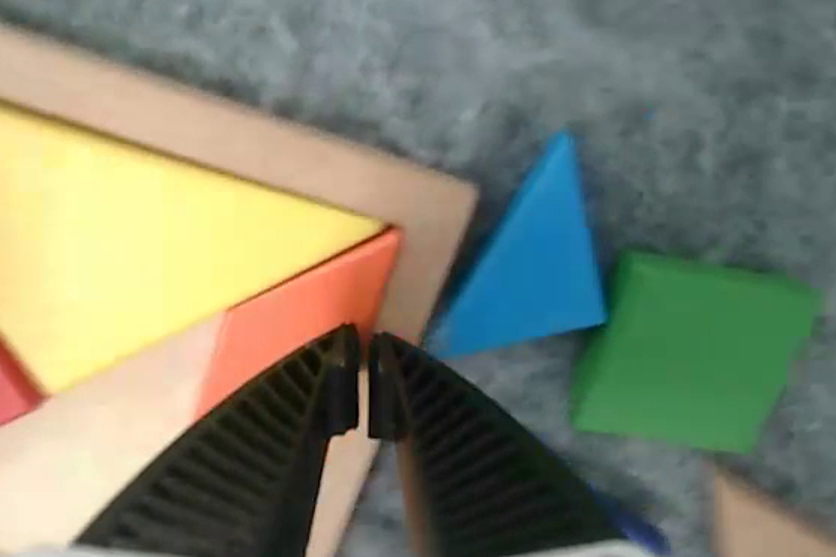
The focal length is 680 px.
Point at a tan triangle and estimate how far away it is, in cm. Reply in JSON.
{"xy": [767, 536], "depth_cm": 13.7}
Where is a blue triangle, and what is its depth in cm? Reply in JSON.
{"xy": [530, 263], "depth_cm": 11.7}
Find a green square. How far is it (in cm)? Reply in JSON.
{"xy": [695, 349], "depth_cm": 12.1}
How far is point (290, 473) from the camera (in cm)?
8.9
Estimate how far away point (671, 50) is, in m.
0.112
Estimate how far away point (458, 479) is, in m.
0.089
